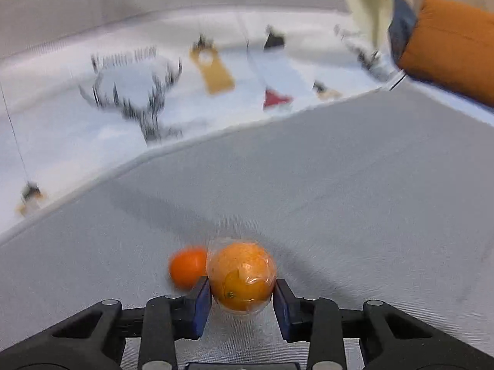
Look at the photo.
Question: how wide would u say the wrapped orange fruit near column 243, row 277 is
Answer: 32 millimetres

